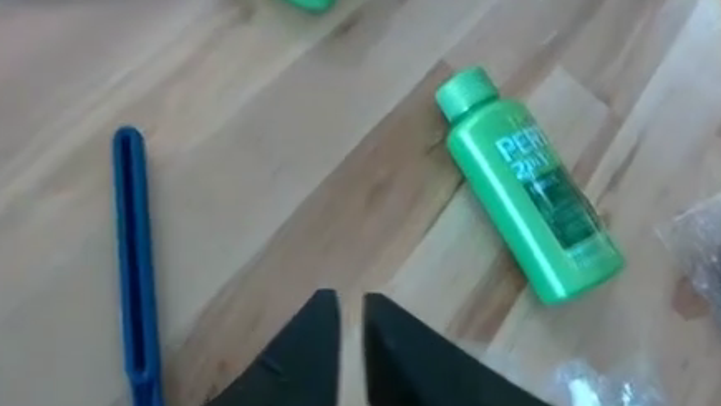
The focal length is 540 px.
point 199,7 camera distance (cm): 22.6
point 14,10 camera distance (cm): 19.4
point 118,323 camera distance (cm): 16.4
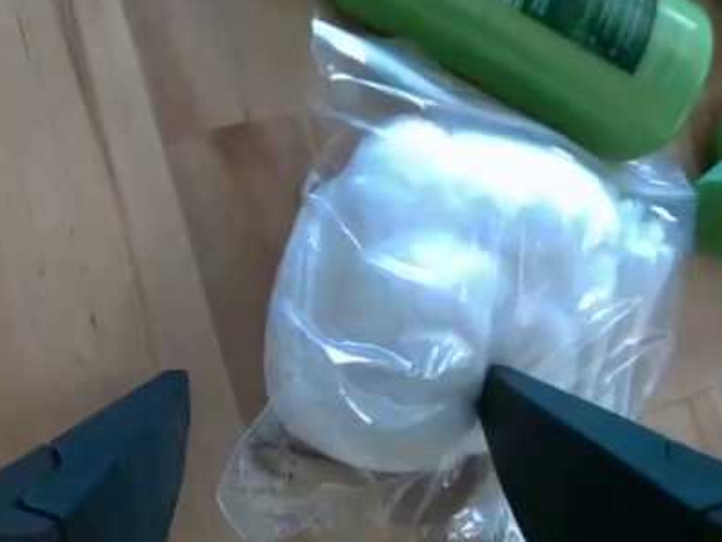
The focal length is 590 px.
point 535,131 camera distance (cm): 12.3
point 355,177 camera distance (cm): 10.3
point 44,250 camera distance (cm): 9.9
